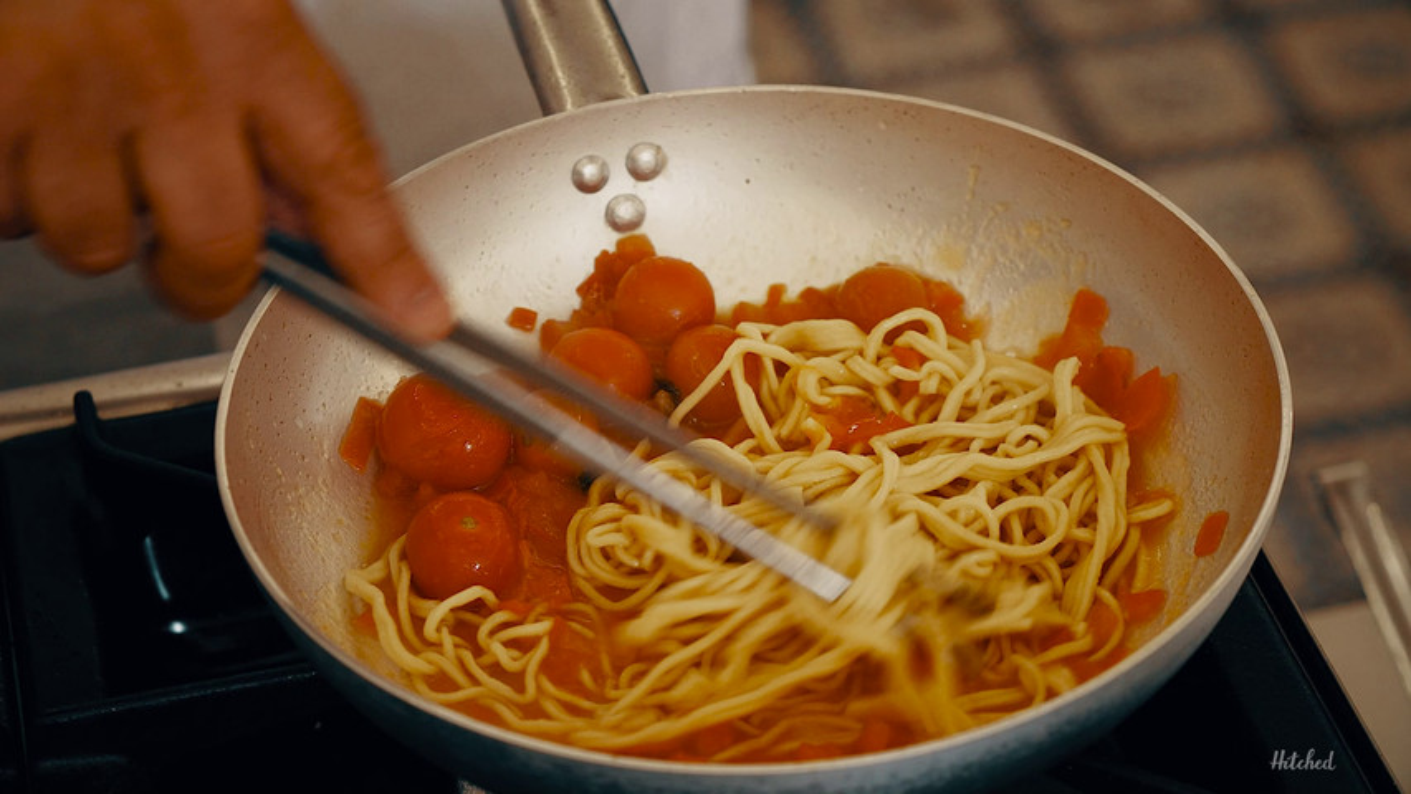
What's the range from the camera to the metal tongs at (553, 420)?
Approx. 44.8 cm
